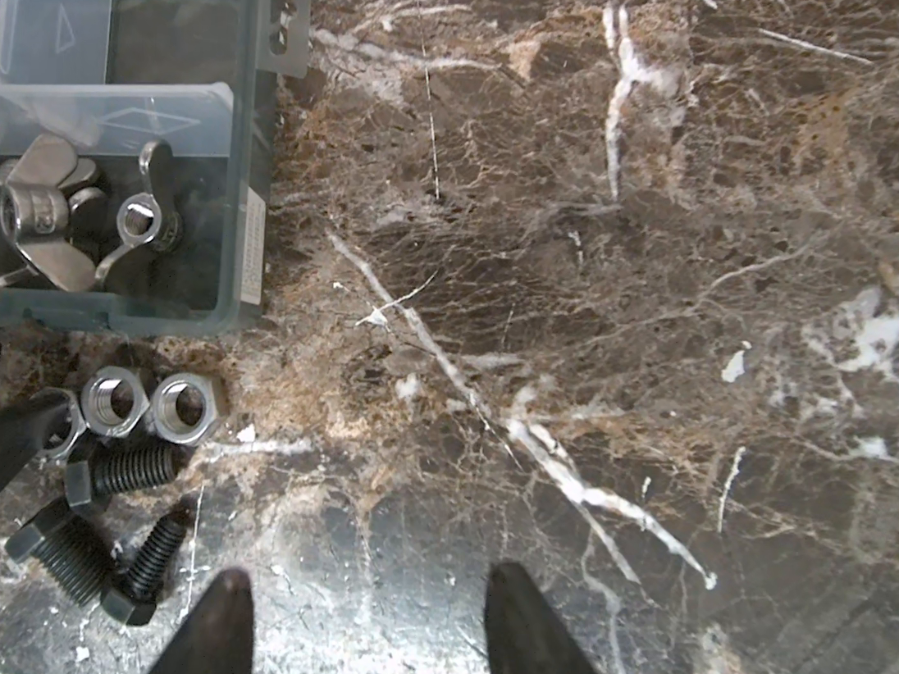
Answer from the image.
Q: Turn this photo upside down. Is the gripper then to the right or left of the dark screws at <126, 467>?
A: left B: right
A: A
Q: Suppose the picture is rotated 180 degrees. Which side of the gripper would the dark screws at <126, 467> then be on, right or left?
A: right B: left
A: A
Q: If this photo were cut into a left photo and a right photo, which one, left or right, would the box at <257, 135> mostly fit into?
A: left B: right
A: A
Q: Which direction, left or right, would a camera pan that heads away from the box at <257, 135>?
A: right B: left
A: A
